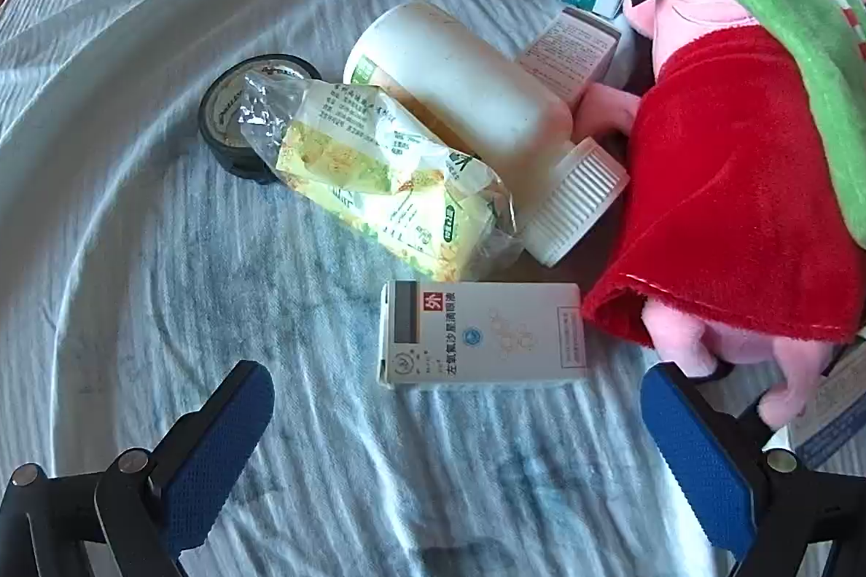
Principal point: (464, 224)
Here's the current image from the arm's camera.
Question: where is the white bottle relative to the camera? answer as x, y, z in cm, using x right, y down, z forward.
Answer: [0.4, -4.4, 13.8]

